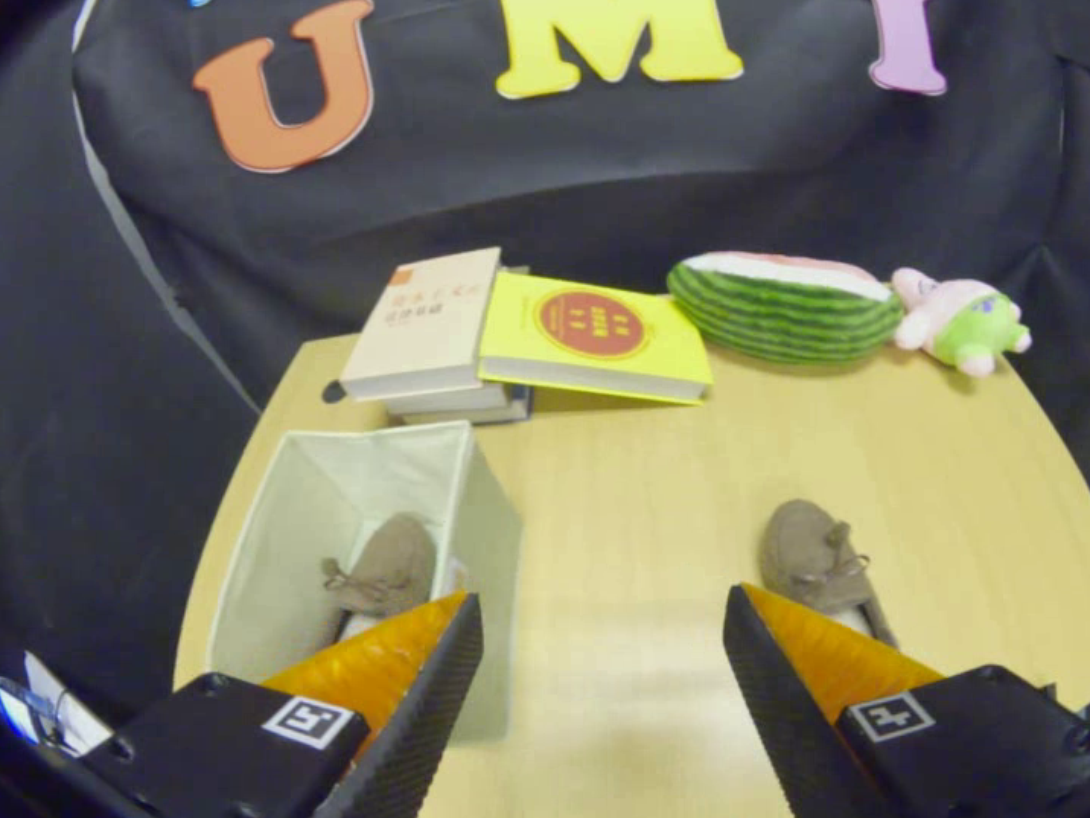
For a viewer looking at a mirror reflection of this photo, which item sits on the left-hand side, the yellow book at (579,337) or the green striped plush?
Answer: The green striped plush
In a frame centered on the green striped plush with image x pointing right, is the x coordinate of the yellow book positive or negative?
Answer: Negative
Which way should the storage box at (343,482) be pushed to move it toward the nearest side edge of the photo, left or right?
Answer: Left
